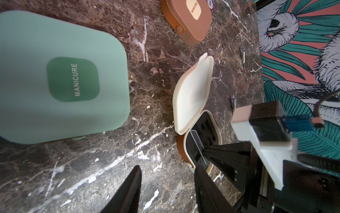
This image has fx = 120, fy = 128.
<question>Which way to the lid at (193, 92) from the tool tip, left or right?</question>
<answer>Right.</answer>
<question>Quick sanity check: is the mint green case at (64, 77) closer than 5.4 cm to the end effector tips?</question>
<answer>No.</answer>
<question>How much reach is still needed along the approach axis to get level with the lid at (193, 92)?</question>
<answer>Around 11.4 cm.</answer>
